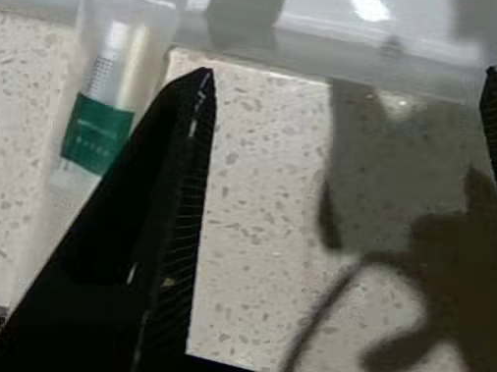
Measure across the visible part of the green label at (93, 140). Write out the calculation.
Physical size ≈ 2.7 cm
Edge pixels: (83, 167), (106, 105)
Apparent size = √((106 − 83)² + (167 − 105)²) = 66 px
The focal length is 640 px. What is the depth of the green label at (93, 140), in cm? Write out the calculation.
Distance = focal length × physical size ÷ apparent size = 640 × 2.7 ÷ 66 = 26.2 cm
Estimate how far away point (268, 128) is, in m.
0.256
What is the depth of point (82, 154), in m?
0.255
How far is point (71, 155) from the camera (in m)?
0.258
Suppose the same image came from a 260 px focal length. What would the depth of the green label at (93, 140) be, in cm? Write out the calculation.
Distance = focal length × physical size ÷ apparent size = 260 × 2.7 ÷ 66 = 10.6 cm
